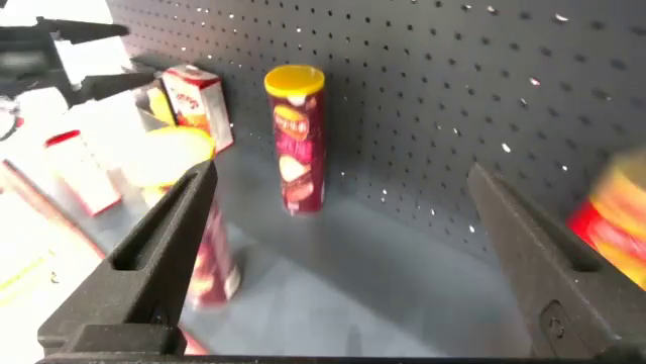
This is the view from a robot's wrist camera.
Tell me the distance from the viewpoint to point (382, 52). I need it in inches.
roughly 15.2 inches
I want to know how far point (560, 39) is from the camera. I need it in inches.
roughly 11.0 inches
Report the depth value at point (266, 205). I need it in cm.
roughly 54.7 centimetres
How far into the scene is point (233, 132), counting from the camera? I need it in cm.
roughly 66.5 centimetres
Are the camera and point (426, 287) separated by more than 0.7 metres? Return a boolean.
false
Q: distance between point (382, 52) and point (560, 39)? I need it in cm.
roughly 17.3 centimetres
